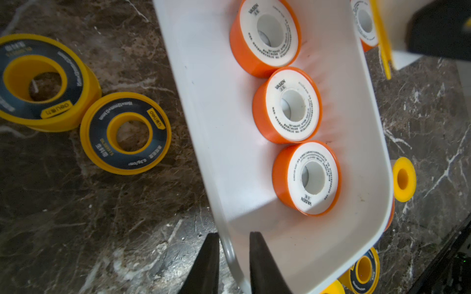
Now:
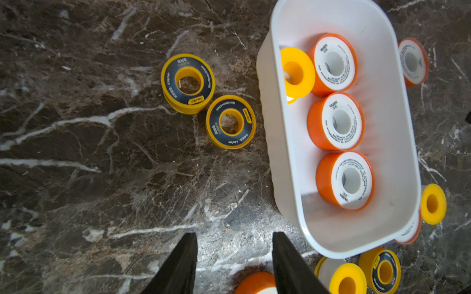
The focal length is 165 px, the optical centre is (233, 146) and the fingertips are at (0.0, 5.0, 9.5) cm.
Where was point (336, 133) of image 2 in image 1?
[288, 121]
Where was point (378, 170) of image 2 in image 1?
[343, 158]
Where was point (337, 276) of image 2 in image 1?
out of view
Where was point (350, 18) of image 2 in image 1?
out of view
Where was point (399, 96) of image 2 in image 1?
[357, 64]
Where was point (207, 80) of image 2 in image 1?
[74, 75]
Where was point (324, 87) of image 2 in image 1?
[261, 63]
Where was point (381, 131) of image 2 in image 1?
[342, 110]
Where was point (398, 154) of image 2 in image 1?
[363, 137]
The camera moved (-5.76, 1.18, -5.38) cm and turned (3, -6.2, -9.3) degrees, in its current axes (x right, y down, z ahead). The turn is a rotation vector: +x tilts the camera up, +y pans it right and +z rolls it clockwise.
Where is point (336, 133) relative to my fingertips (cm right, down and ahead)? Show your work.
In image 1: (288, 121)
Lens distortion: small
With the camera's turn undone = (288, 121) rotated by (-3, 6.2, 9.3) degrees = (311, 140)
Shift in x = 311 - 336 = -25 px
Pixels from centre = 311 - 233 = 78 px
Depth = (focal length * move right - pixels from centre * move ahead) / shift = (165 * (-5.76) - 78 * (-5.38)) / (-25) = (-950.4 - (-419.64)) / (-25) = -530.76 / (-25) = 21.2 cm
Right of the camera = (x - centre x) * depth / focal length = (336 - 233) * 21.2 / 165 = 13.2 cm
Down from the camera = (y - centre y) * depth / focal length = (133 - 146) * 21.2 / 165 = -1.7 cm
Offset = (right, down, depth) - fingertips = (13.2, -1.7, 21.2) - (0.0, 5.0, 9.5) = (13.2, -6.7, 11.7) cm
Between the fingers? no
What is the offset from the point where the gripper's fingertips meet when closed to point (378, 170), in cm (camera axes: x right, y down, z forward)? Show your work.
In image 1: (343, 158)
Lens distortion: small
With the camera's turn undone = (343, 158) rotated by (-3, 6.2, 9.3) degrees = (367, 189)
Shift in y = 189 - 170 = 19 px
Pixels from centre = 189 - 146 = 43 px
Depth = (focal length * move down - pixels from centre * move ahead) / shift = (165 * 1.18 - 43 * (-5.38)) / 19 = (194.7 - (-231.34)) / 19 = 426.04 / 19 = 22.4 cm
Right of the camera ~ 19.7 cm
Down from the camera ~ 3.0 cm
Offset = (right, down, depth) - fingertips = (19.7, 3.0, 22.4) - (0.0, 5.0, 9.5) = (19.7, -2.0, 12.9) cm
Between the fingers? no
